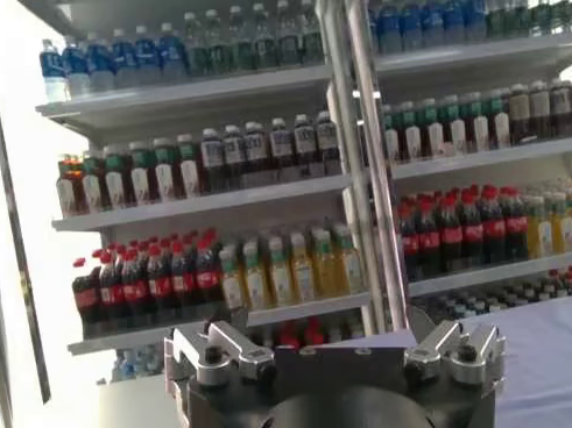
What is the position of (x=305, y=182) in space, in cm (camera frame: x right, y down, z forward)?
(6.0, -9.4, 114.3)

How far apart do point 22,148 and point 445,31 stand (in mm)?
1714

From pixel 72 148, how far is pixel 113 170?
0.488 metres

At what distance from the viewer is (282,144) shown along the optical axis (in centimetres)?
117.7

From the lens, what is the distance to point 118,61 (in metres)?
1.245

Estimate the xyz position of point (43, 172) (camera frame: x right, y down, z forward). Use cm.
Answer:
(-101.9, -17.3, 166.0)

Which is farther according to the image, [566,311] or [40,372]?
[40,372]

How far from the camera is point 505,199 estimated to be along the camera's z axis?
116.4cm

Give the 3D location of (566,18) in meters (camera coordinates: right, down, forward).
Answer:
(0.954, -0.666, 1.260)

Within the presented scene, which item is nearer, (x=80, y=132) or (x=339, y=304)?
(x=339, y=304)

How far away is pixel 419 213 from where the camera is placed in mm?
1183

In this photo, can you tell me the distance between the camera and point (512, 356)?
0.475m

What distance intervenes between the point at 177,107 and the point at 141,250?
488 millimetres

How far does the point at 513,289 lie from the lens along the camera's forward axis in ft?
4.417

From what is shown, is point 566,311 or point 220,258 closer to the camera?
point 566,311

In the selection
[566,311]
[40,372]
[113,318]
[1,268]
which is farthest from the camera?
[1,268]

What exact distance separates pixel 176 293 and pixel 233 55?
0.759 m

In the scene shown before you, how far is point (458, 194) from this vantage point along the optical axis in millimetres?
1317

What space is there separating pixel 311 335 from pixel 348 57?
85.5 cm

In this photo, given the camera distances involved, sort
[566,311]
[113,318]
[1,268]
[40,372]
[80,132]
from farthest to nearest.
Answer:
[1,268], [80,132], [113,318], [40,372], [566,311]

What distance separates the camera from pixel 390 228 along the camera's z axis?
1023mm

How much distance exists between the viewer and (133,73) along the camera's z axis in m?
1.241

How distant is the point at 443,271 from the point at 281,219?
0.613m
